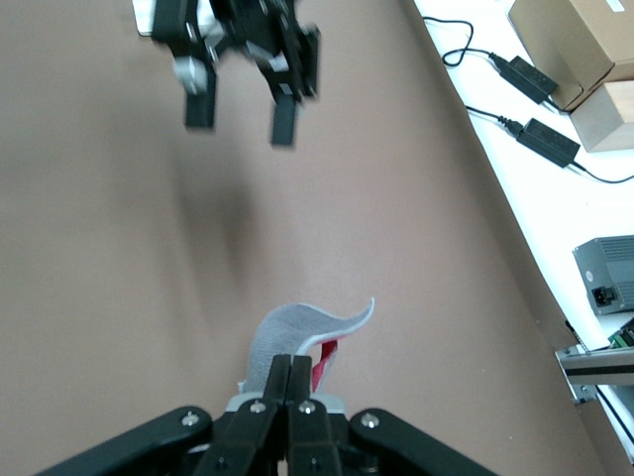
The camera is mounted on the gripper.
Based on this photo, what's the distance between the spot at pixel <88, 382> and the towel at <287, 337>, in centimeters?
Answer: 43.8 cm
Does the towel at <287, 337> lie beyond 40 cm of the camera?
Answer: no
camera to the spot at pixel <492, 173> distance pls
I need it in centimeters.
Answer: 71.5 cm
